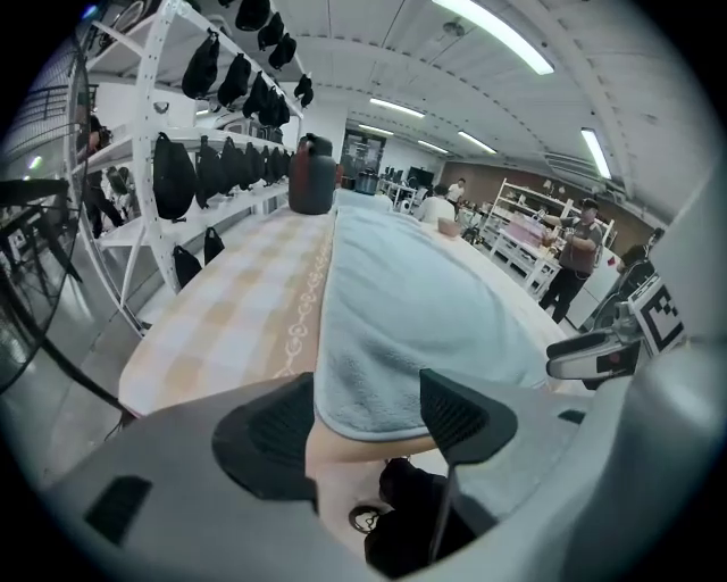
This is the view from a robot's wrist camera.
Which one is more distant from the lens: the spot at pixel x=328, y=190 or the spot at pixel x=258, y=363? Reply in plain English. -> As for the spot at pixel x=328, y=190 and the spot at pixel x=258, y=363, the farther away is the spot at pixel x=328, y=190.
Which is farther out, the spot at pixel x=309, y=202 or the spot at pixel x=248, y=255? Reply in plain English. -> Depth comparison of the spot at pixel x=309, y=202 and the spot at pixel x=248, y=255: the farther is the spot at pixel x=309, y=202.
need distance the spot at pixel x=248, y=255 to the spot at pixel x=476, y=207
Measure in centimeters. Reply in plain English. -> In the real scene, the spot at pixel x=248, y=255 and the spot at pixel x=476, y=207 are separated by 599.7 cm, point to point.
